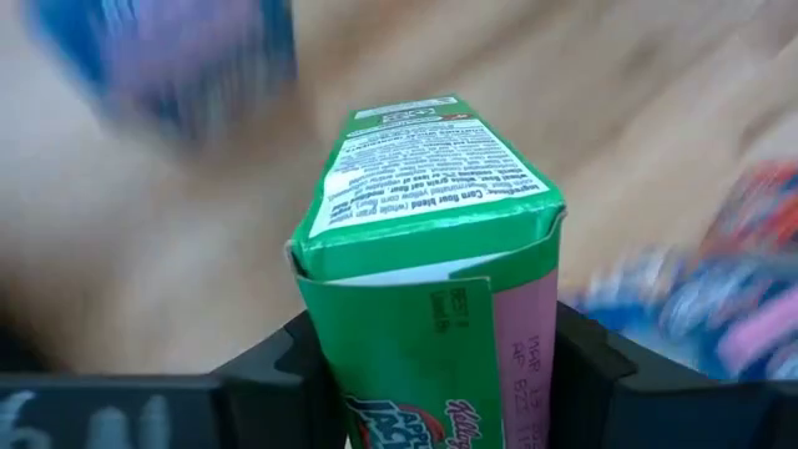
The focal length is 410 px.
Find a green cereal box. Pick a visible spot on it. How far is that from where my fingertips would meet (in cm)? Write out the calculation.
Where the fingertips would meet: at (439, 298), depth ≈ 11.0 cm
Green cereal box: at (424, 250), depth ≈ 5.7 cm
Forward = object depth - fingertip depth = 5.7 - 11.0 = -5.3 cm
Right of the fingertips ≈ -0.7 cm
Down from the fingertips ≈ -1.6 cm
Straight-line distance = √(forward² + right² + down²) = √((-5.3)² + (-0.7)² + (-1.6)²) = 5.6 cm
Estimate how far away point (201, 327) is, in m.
0.239
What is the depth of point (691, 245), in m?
0.317
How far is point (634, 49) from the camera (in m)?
0.301
